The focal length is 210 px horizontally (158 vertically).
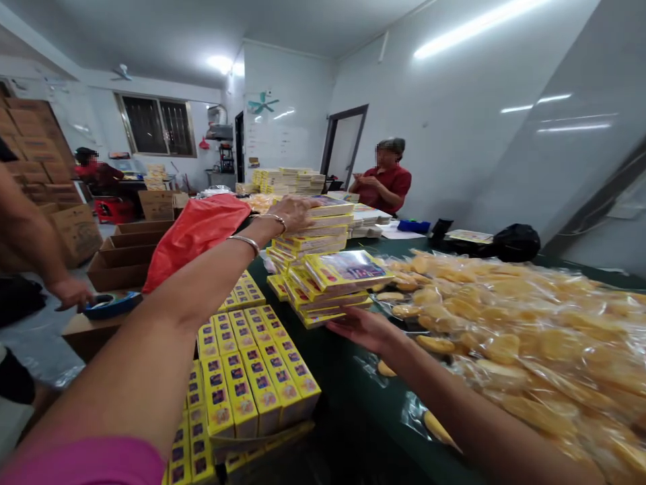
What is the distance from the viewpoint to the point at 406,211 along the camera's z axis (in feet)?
6.600

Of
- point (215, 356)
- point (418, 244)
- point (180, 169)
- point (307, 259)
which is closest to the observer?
point (215, 356)

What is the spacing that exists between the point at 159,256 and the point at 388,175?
167.0 cm

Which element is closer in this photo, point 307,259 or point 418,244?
point 307,259

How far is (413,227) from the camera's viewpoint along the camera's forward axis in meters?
1.253

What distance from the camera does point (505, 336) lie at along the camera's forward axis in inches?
16.12

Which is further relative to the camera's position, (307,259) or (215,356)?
(307,259)

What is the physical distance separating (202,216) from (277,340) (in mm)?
755

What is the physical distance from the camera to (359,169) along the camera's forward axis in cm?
301.4

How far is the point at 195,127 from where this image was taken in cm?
367.5

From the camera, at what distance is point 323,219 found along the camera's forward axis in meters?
0.436

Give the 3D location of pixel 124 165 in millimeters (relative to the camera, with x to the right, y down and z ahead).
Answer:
(-3699, -1926, 3267)

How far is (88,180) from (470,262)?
3716 millimetres

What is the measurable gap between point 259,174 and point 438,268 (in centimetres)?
159.5

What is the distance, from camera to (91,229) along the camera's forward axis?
5.458ft

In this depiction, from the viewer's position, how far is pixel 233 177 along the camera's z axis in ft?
11.616

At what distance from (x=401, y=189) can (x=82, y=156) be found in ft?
11.071

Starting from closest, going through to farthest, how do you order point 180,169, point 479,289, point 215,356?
point 215,356 → point 479,289 → point 180,169

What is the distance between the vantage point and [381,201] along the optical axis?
171.0 centimetres

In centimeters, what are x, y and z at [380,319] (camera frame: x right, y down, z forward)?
(8.5, 15.7, 35.1)

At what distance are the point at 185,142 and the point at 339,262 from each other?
17.447 ft

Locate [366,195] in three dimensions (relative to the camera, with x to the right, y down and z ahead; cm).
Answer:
(32.5, -48.7, 176.2)

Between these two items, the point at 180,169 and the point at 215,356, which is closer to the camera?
the point at 215,356
